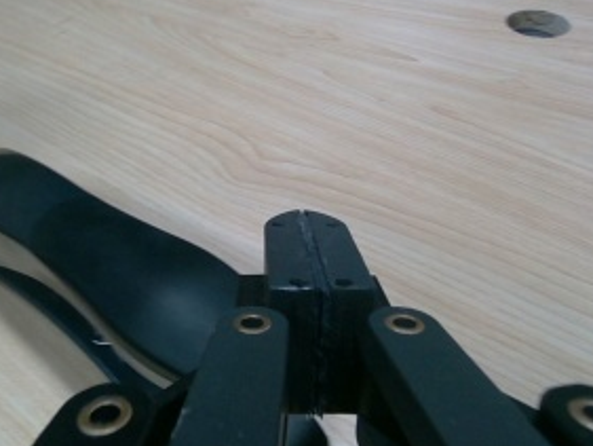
Prompt: Estimate the camera's range to the surface at (513,280). Roughly is fine.
Response: approx. 237 millimeters

Prompt: Depth to the surface at (307,134), please. Roughly is fine.
Response: approx. 317 millimeters

Prompt: Estimate the distance from the camera to the surface at (64,89). Roughly is fine.
Response: approx. 367 millimeters

